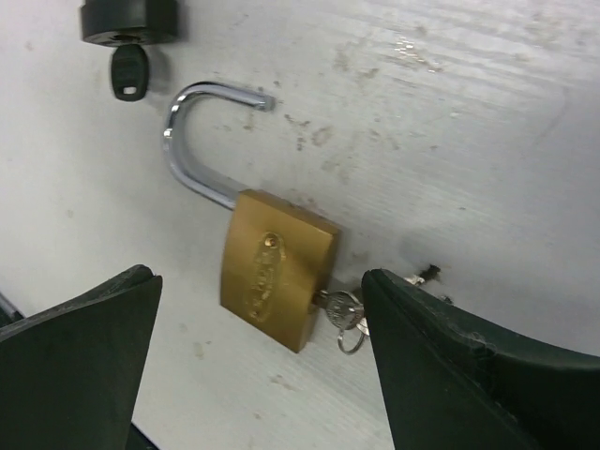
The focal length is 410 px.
With the camera looking straight north, which compass direction, east or west, leads from the steel shackle at pixel (186, 168) toward the brass padlock at pixel (279, 255)?
=> east
Would sliding the brass padlock at pixel (279, 255) leftward in the image start closing the horizontal gap to the steel shackle at pixel (186, 168)?
=> yes
